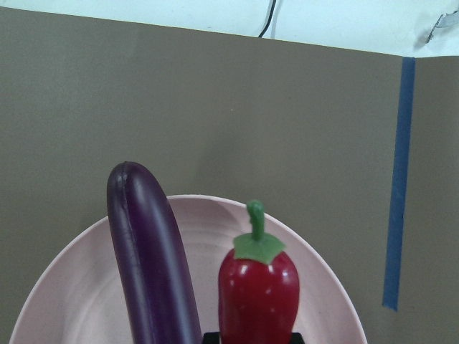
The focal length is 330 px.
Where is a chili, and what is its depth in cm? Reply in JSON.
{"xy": [258, 287], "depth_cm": 14.0}
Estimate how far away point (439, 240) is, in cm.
23.9
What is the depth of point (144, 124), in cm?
27.8
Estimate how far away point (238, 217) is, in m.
0.230
